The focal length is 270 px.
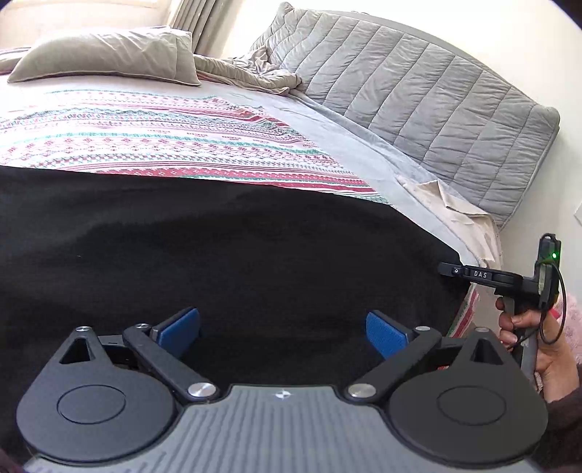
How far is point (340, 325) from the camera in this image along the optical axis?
220mm

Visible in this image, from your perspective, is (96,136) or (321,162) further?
(321,162)

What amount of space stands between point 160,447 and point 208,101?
755 millimetres

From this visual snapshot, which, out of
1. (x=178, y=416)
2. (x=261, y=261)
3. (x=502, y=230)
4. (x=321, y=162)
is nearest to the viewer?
(x=178, y=416)

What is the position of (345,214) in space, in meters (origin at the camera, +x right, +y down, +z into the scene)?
(0.084, -0.047, 0.369)

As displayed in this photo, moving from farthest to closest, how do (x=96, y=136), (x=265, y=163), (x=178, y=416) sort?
(x=265, y=163)
(x=96, y=136)
(x=178, y=416)

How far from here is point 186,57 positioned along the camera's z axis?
0.690 metres

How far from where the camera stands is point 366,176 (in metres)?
0.640

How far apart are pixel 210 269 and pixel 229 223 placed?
0.207ft

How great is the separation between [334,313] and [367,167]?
1.944 ft

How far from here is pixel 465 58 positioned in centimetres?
72.1

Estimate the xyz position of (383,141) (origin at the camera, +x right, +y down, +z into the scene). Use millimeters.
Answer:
(398, -429, 982)

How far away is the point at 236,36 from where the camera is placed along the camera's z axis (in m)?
1.688

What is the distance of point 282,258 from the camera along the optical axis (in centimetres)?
24.9

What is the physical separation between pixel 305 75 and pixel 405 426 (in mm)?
1471

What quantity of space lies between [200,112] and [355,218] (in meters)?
0.417

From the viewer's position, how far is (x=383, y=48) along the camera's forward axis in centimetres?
94.0

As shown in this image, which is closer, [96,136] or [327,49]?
[96,136]

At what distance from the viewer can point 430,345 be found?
79 millimetres

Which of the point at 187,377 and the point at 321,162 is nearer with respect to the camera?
the point at 187,377

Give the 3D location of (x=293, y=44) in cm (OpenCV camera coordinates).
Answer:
(5.1, -116.0, 122.7)

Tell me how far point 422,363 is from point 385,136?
1.104 metres

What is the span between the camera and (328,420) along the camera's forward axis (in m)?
0.052
